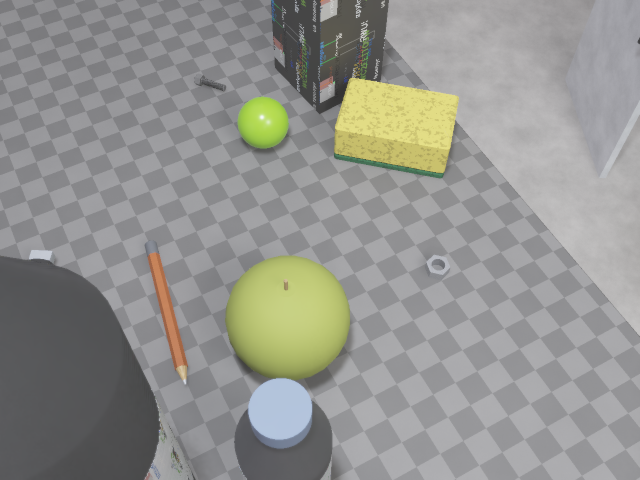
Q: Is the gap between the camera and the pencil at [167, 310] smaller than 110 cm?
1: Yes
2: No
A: 1
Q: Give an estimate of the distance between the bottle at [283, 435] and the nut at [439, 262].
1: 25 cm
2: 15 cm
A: 1
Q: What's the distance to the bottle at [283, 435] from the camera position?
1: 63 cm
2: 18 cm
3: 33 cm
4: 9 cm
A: 3
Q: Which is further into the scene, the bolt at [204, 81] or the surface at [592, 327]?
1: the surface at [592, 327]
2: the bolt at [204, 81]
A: 2
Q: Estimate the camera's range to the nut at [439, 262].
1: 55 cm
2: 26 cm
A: 1
